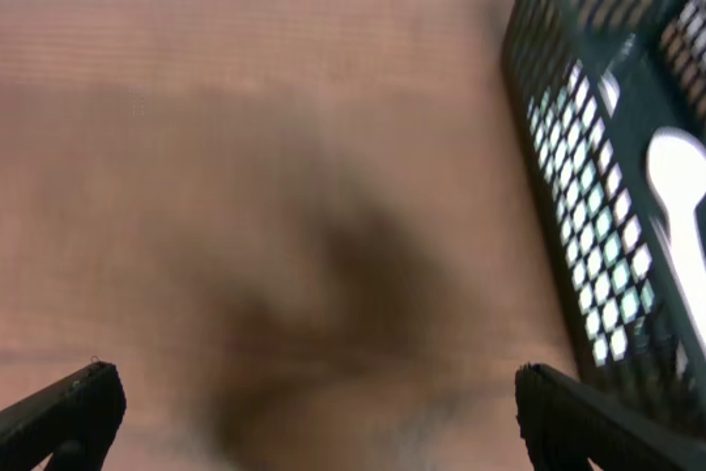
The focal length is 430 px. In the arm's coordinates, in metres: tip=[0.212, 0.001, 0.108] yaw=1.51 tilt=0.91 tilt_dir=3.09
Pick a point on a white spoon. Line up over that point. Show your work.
White spoon: at (679, 156)
Where the gripper would land: (314, 418)
Gap right in the picture ≈ 0.219 m
Gap up in the picture ≈ 0.146 m
Picture right, in the arm's axes = (cos(yaw), sin(yaw)) = (cos(1.51), sin(1.51)) = (0.061, 0.998)
Picture up, in the arm's axes = (-sin(yaw), cos(yaw)) = (-0.998, 0.061)
Move = gap right * picture right + gap up * picture up = 0.219 * (0.061, 0.998) + 0.146 * (-0.998, 0.061) = (-0.132, 0.227) m
Target = tip + move = (0.212, 0.001) + (-0.132, 0.227) = (0.080, 0.228) m
Length of the move = sqrt((-0.132)^2 + 0.227^2) = 0.263 m
Lined up already (within 0.02 m)? 0.263 >= 0.02, so no
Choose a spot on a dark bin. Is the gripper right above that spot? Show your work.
Dark bin: at (617, 63)
Where the gripper would land: (314, 418)
Gap right in the picture ≈ 0.211 m
Gap up in the picture ≈ 0.231 m
Picture right, in the arm's axes = (cos(yaw), sin(yaw)) = (cos(1.51), sin(1.51)) = (0.061, 0.998)
Picture up, in the arm's axes = (-sin(yaw), cos(yaw)) = (-0.998, 0.061)
Move = gap right * picture right + gap up * picture up = 0.211 * (0.061, 0.998) + 0.231 * (-0.998, 0.061) = (-0.218, 0.225) m
Target = tip + move = (0.212, 0.001) + (-0.218, 0.225) = (-0.006, 0.226) m
Length of the move = sqrt((-0.218)^2 + 0.225^2) = 0.313 m
Lined up (within 0.02 m)? 0.313 >= 0.02, so no
